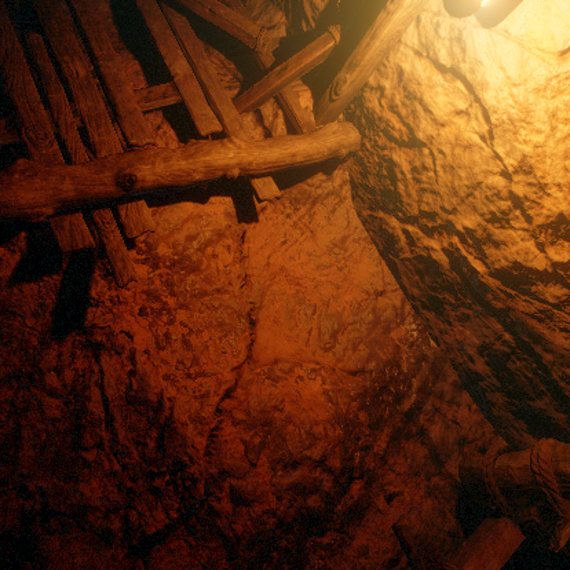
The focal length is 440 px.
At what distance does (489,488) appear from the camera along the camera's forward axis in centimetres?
376

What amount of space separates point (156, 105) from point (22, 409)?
2.82 metres

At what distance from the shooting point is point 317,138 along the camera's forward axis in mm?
4360

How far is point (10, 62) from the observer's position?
3.47 m

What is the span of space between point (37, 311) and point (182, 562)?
6.65 ft

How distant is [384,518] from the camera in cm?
397

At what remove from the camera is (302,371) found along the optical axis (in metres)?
4.10

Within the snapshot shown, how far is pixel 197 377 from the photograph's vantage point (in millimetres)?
3608

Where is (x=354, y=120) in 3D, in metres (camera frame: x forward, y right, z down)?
(4.62, 0.75, -1.81)

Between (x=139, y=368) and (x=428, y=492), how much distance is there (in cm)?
278

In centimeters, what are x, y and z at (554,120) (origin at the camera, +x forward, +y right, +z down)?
(313, 195, -121)

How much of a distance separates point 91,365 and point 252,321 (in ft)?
4.63

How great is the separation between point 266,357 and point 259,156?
1822 millimetres

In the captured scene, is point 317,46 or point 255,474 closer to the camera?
point 255,474

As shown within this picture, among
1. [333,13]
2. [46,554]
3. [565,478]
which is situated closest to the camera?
[46,554]

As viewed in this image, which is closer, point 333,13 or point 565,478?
point 565,478

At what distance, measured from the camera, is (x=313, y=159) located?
4353 millimetres

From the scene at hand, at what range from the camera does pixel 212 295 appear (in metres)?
4.05

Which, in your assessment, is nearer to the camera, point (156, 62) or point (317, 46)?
point (317, 46)

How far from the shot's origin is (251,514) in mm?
3457

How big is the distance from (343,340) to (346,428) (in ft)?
2.71

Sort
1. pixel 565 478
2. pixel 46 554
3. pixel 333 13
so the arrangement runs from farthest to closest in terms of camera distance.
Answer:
pixel 333 13 > pixel 565 478 > pixel 46 554

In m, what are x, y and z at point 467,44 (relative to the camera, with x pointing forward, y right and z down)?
(3.47, 1.51, -2.01)
